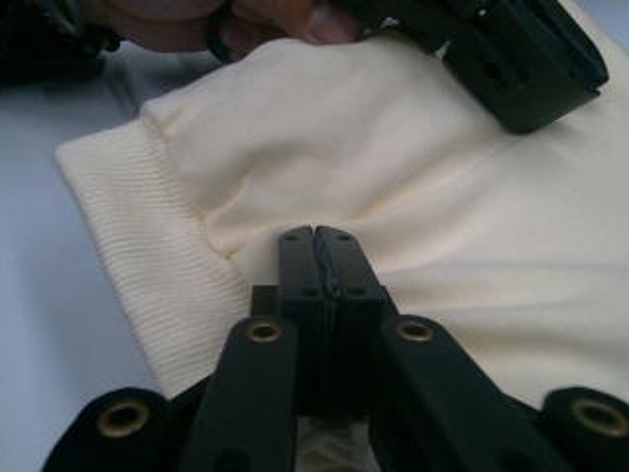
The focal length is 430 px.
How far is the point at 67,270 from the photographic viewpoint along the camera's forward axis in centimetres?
13.7

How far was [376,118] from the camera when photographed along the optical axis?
140 mm

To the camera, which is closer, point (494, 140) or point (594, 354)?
point (594, 354)

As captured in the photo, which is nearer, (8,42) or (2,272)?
(2,272)

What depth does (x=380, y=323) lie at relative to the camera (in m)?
0.079

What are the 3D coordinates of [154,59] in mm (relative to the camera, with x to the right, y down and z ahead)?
(-88, -97, 227)

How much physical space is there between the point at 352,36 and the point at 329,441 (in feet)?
0.381

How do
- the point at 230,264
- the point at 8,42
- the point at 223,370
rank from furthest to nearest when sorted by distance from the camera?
the point at 8,42, the point at 230,264, the point at 223,370

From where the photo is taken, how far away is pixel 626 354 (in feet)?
0.326

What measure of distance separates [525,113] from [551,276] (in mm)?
48

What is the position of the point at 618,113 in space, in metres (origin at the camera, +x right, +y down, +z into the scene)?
(0.107, -0.043, 0.160)

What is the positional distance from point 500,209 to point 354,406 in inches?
3.22

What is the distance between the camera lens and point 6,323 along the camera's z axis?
4.83 inches

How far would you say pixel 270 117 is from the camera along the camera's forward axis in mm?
131

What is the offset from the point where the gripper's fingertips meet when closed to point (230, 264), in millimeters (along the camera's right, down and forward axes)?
(-23, 2, 10)

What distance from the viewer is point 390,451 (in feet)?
0.232

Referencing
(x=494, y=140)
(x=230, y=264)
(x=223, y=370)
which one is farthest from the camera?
(x=494, y=140)

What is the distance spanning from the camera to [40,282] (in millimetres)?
133

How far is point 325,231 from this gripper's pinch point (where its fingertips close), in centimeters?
0.9

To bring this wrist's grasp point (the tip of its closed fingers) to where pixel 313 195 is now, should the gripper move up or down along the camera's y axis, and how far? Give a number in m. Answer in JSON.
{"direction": "up", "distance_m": 0.019}

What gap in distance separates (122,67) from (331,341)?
0.204 meters

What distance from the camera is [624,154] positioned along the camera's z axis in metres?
0.148

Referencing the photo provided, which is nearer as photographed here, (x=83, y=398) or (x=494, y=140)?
(x=83, y=398)

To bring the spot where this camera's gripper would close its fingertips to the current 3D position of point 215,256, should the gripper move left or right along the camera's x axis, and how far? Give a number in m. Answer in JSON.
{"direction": "left", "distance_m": 0.028}

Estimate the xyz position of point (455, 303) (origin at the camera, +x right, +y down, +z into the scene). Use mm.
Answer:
(34, 17, 108)

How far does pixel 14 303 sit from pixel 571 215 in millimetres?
173
